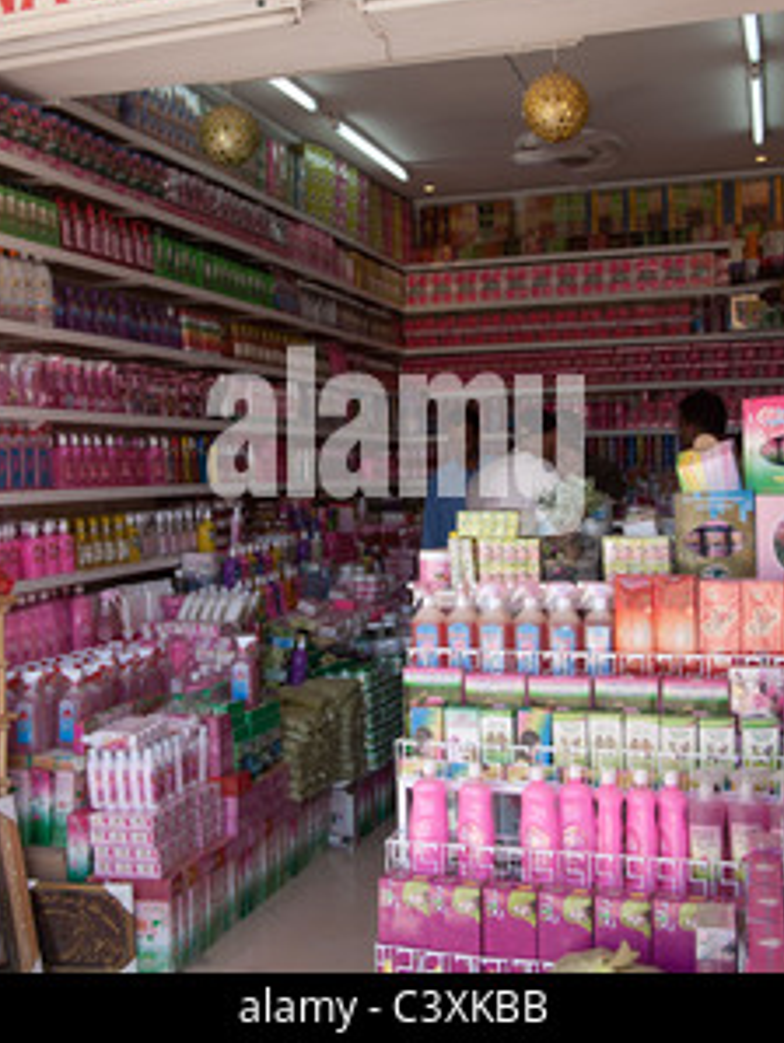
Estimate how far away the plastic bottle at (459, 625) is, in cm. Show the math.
Edge pixels: (461, 590), (461, 669)
Actual size ≈ 22.0 cm
Size in pixels = 669 − 590 = 79 px
Focal length ≈ 1160 px
Distance = focal length × actual size / size in pixels = 1160 × 22.0 / 79 = 323.0 cm
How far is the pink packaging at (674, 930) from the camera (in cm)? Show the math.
Edge pixels: (674, 899), (672, 971)
Actual size ≈ 16.4 cm
Size in pixels = √((674 − 672)² + (971 − 899)²) = 72 px
Distance = focal length × actual size / size in pixels = 1160 × 16.4 / 72 = 264.2 cm
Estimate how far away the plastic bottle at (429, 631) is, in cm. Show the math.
Edge pixels: (427, 594), (427, 667)
Actual size ≈ 20.6 cm
Size in pixels = 667 − 594 = 73 px
Distance = focal length × actual size / size in pixels = 1160 × 20.6 / 73 = 327.3 cm
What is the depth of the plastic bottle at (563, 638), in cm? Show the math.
Edge pixels: (563, 591), (563, 674)
Actual size ≈ 22.9 cm
Size in pixels = 674 − 591 = 83 px
Distance = focal length × actual size / size in pixels = 1160 × 22.9 / 83 = 320.0 cm
